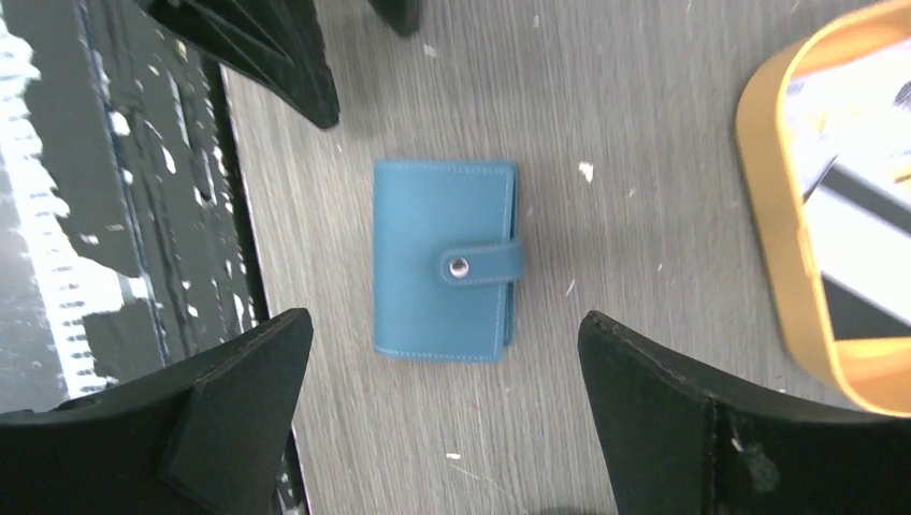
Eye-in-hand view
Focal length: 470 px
To grab the credit cards near (859, 231), should the operator jog the gripper to the right or left, as seen in the camera image?

right

To move the oval tan dish near (762, 215) farther from the middle of the picture, which way would it have to go, left or right?

right

